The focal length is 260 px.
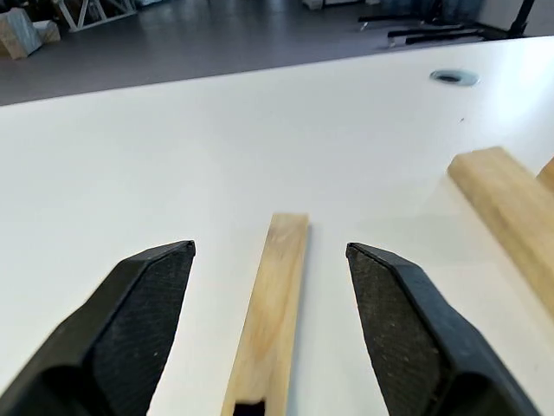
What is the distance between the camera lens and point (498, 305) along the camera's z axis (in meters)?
0.135

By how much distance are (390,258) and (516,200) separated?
140 mm

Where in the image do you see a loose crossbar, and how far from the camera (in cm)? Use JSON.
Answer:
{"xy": [274, 303], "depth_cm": 13.5}

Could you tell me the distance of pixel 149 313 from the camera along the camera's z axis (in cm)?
6.7

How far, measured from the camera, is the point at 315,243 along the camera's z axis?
0.173m

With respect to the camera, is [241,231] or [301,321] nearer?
[301,321]

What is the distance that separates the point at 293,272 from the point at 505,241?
12.5cm

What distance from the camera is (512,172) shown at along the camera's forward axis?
0.176 m

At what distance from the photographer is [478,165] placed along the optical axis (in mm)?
185

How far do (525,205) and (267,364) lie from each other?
171 mm

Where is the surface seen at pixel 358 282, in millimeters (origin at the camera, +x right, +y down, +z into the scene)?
(28, 19, 90)

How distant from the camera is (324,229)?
0.593ft

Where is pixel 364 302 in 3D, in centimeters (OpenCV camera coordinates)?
(2.8, 2.4, 8.5)

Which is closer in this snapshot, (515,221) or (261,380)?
(261,380)

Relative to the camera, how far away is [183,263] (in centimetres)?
9.1

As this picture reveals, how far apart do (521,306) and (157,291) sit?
0.171m

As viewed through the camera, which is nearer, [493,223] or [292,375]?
[292,375]

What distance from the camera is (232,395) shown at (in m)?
0.107
